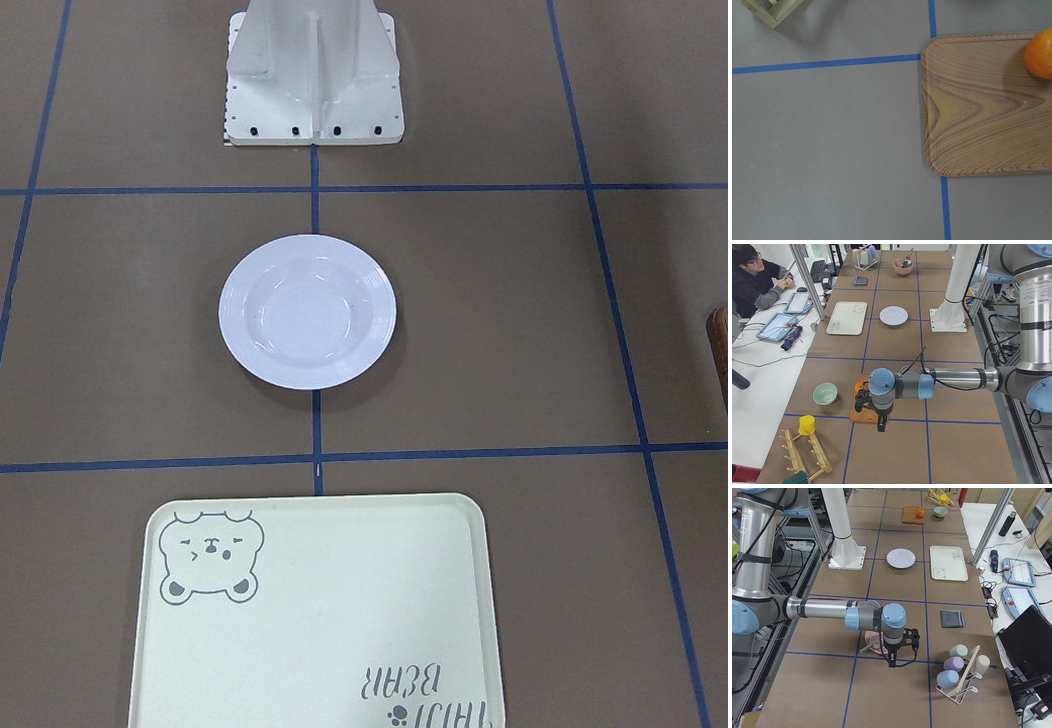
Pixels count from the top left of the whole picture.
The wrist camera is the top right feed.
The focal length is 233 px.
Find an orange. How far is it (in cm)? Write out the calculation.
Location: (1039, 54)
Opposite edges: (1037, 33), (1037, 77)
Apparent size = 77 - 33 = 44 px
Actual size ~ 6.0 cm
Depth = focal length * actual size / apparent size = 233 * 6.0 / 44 = 31.8 cm
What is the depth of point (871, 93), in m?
0.368
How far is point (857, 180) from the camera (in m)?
0.366
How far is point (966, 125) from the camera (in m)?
0.351
